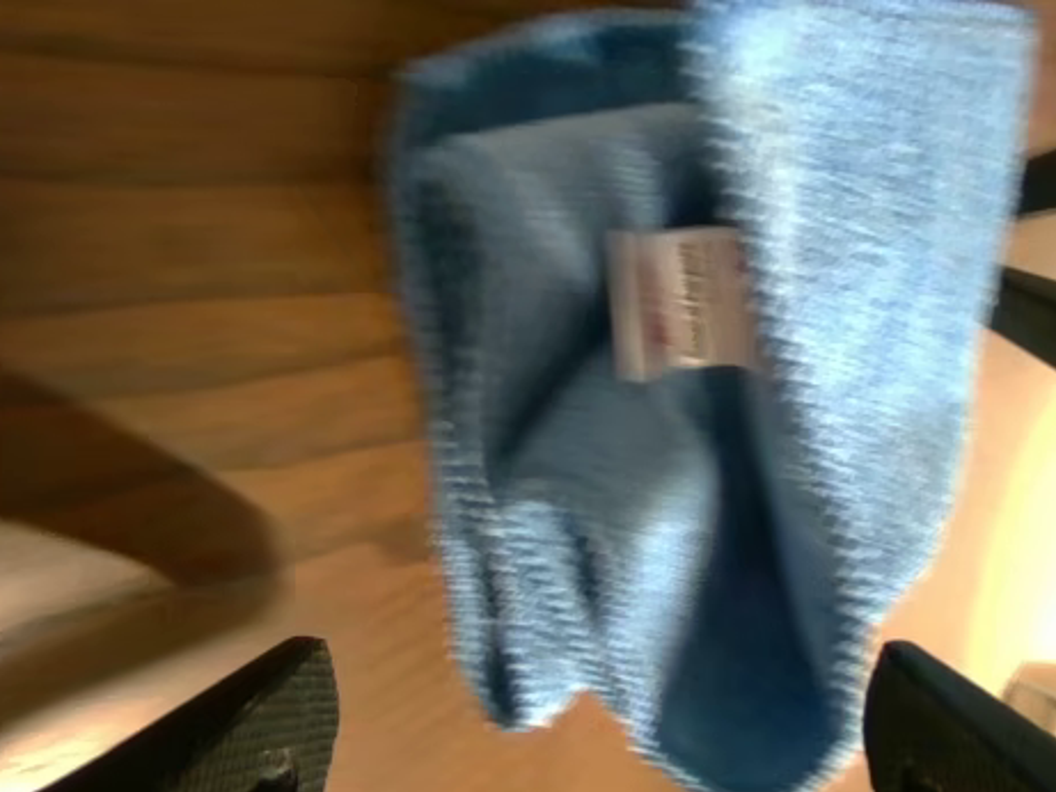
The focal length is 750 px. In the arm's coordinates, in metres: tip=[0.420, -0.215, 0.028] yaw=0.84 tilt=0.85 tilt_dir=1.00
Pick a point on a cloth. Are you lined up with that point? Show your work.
Cloth: pixel (688, 516)
Where the gripper would land, going straight down: (513, 631)
Error right in the image ≈ 0.019 m
Error up in the image ≈ 0.016 m
Image right, in the arm's axes = (cos(yaw), sin(yaw)) = (cos(0.84), sin(0.84)) = (0.667, 0.745)
Image up, in the arm's axes = (-sin(yaw), cos(yaw)) = (-0.745, 0.667)
Move = error right · image right + error up · image up = 0.019 · (0.667, 0.745) + 0.016 · (-0.745, 0.667) = (0.001, 0.025) m
Goal = tip + move = (0.420, -0.215) + (0.001, 0.025) = (0.421, -0.190) m
Distance to move = √(0.001² + 0.025²) = 0.025 m
Lined up (within 0.02 m)? 0.025 ≥ 0.02, so no
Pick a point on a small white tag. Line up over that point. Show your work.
Small white tag: pixel (676, 271)
Where the gripper would land, going straight down: (513, 631)
Error right in the image ≈ 0.022 m
Error up in the image ≈ 0.048 m
Image right, in the arm's axes = (cos(yaw), sin(yaw)) = (cos(0.84), sin(0.84)) = (0.667, 0.745)
Image up, in the arm's axes = (-sin(yaw), cos(yaw)) = (-0.745, 0.667)
Move = error right · image right + error up · image up = 0.022 · (0.667, 0.745) + 0.048 · (-0.745, 0.667) = (-0.021, 0.048) m
Goal = tip + move = (0.420, -0.215) + (-0.021, 0.048) = (0.399, -0.167) m
Distance to move = √((-0.021)² + 0.048²) = 0.052 m
Lined up to begin with (within 0.02 m)? 0.052 ≥ 0.02, so no
